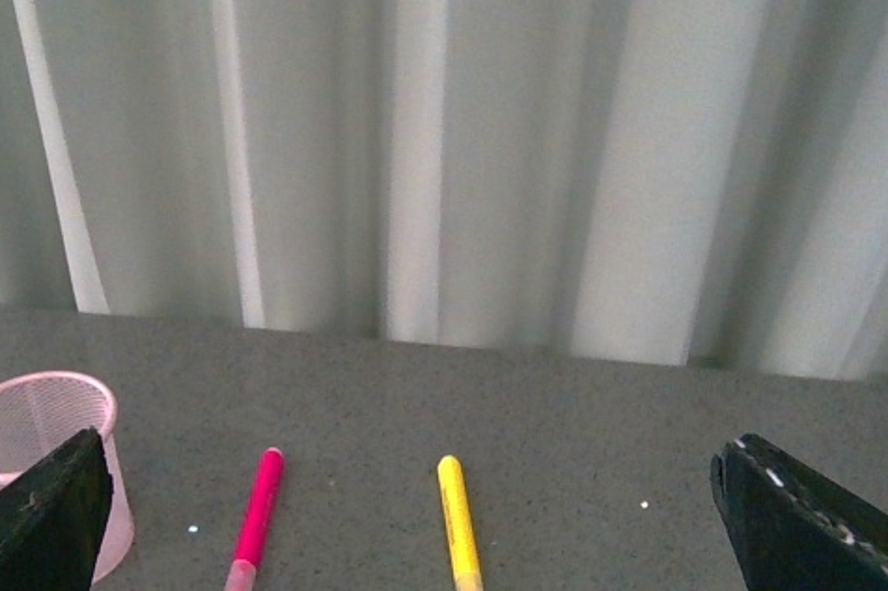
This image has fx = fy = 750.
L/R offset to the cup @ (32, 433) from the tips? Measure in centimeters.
It's 19.5 centimeters to the left.
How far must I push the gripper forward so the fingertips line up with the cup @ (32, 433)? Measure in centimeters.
Estimated 26.7 centimeters.
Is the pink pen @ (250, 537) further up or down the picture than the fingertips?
The pink pen @ (250, 537) is further down in the picture.
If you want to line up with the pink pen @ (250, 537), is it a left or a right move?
From what I can see, left.
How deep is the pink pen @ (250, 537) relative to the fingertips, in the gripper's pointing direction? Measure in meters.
That'd be 0.241 meters.
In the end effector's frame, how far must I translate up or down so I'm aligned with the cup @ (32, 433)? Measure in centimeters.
Go 23.0 centimeters down.
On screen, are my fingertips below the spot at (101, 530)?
No.
